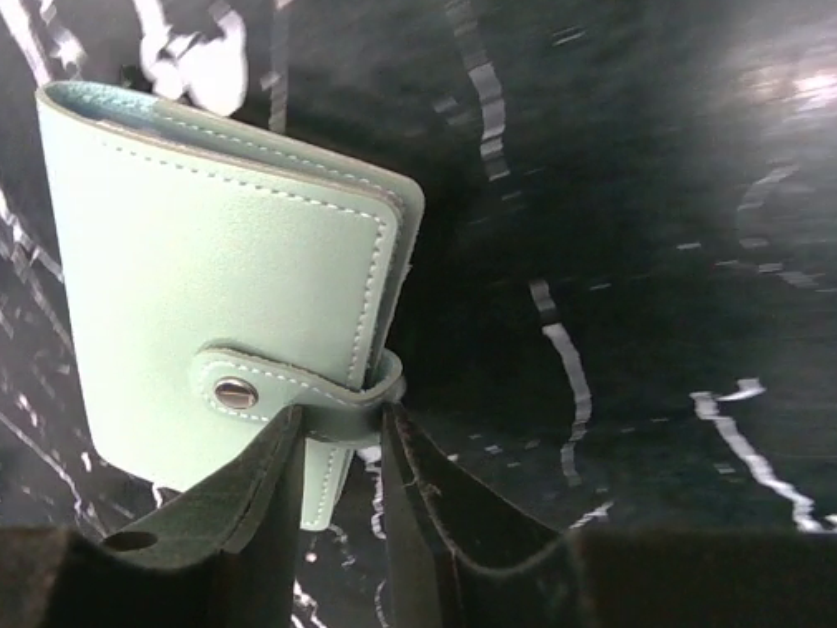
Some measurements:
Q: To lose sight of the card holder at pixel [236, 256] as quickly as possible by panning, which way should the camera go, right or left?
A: right
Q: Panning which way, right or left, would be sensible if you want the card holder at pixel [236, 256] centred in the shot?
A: left
